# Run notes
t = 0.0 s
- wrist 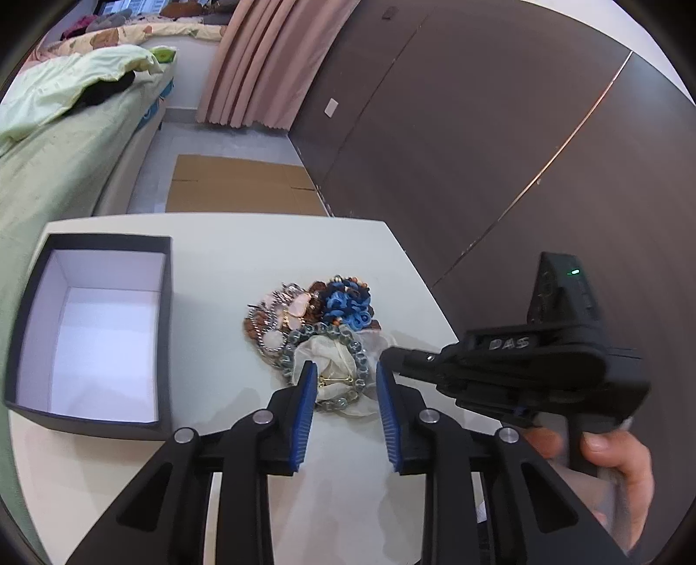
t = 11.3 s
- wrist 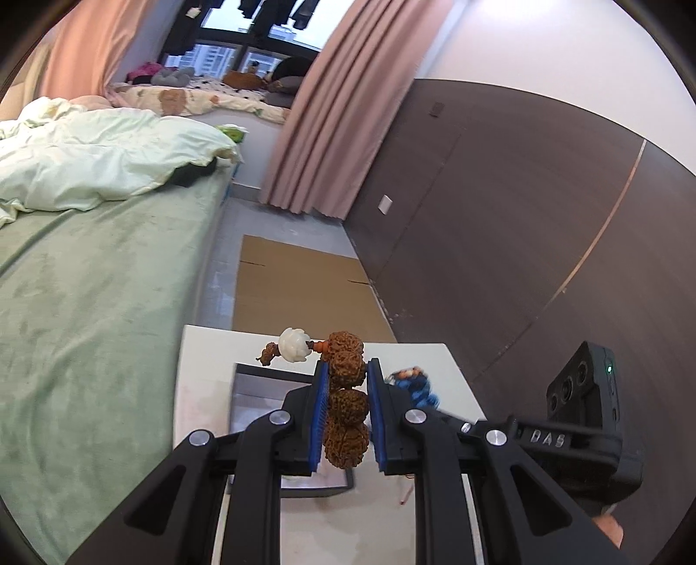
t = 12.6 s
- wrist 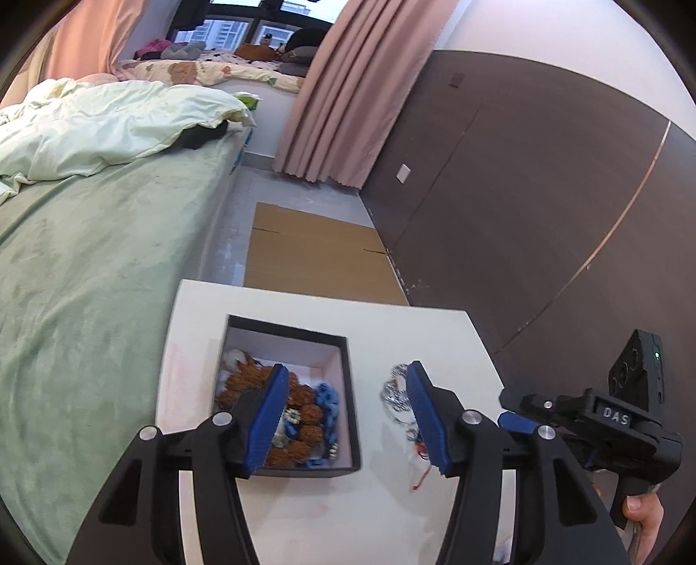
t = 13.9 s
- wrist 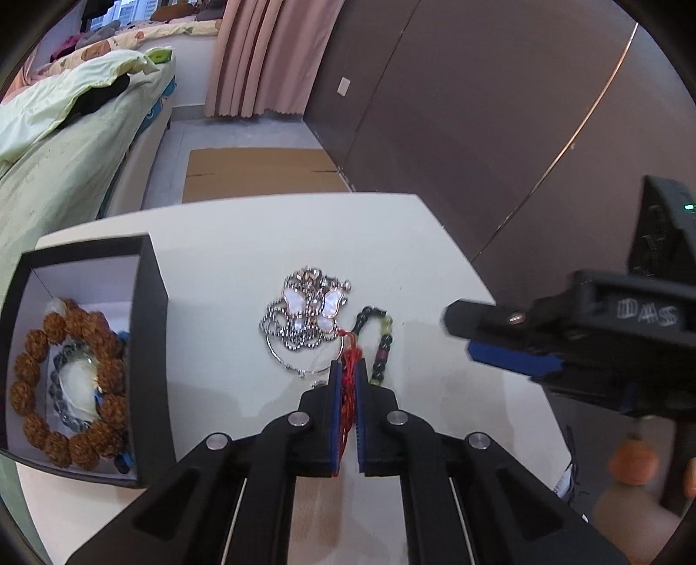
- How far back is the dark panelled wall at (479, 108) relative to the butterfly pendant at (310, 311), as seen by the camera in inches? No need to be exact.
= 13
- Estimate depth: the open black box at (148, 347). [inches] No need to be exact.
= 4
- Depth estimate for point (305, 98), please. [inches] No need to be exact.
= 50
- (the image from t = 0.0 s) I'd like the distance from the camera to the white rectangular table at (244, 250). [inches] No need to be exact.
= 9
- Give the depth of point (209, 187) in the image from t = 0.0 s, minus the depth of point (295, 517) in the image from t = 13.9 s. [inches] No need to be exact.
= 32
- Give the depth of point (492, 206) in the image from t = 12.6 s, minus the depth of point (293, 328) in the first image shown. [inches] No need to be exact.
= 23
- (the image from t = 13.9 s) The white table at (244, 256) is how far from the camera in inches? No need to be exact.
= 7
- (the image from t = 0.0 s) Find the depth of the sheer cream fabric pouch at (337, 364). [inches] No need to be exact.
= 7
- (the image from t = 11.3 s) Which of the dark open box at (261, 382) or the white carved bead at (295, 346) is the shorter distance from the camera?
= white carved bead
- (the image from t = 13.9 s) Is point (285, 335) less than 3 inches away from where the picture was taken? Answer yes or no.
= No
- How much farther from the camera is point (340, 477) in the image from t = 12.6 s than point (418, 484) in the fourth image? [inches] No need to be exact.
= 6
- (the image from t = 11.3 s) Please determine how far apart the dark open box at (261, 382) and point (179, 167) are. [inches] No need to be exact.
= 23
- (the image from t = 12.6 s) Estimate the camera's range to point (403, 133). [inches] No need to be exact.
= 52
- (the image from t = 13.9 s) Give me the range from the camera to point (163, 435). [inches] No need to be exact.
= 4
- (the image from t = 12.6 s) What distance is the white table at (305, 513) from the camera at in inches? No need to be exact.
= 6
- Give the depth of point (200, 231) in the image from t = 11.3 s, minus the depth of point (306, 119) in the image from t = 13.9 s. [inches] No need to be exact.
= -36
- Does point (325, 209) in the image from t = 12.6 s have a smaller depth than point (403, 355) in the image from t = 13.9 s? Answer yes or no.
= No
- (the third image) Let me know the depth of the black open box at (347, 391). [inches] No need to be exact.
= 8
